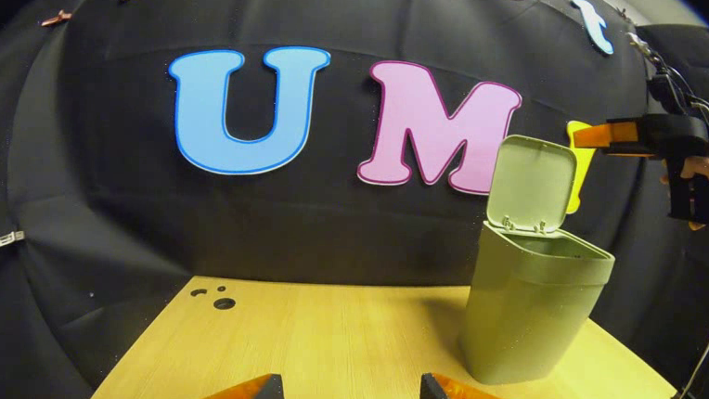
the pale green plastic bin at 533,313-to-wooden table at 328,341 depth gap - 14.7 cm
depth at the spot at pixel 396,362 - 45.4 cm
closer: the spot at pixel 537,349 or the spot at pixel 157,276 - The spot at pixel 537,349
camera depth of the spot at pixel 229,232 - 63.6 cm
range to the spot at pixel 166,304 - 57.5 cm
